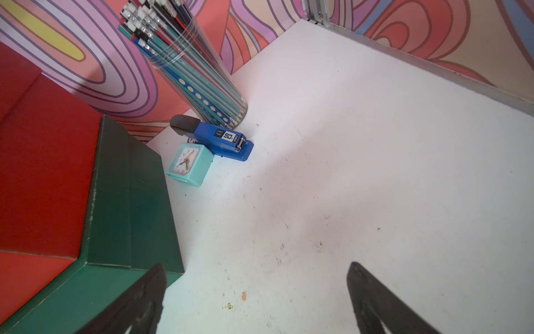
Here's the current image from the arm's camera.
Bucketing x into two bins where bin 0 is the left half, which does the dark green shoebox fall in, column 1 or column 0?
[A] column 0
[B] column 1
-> A
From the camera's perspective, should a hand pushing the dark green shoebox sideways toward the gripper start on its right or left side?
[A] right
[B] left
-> B
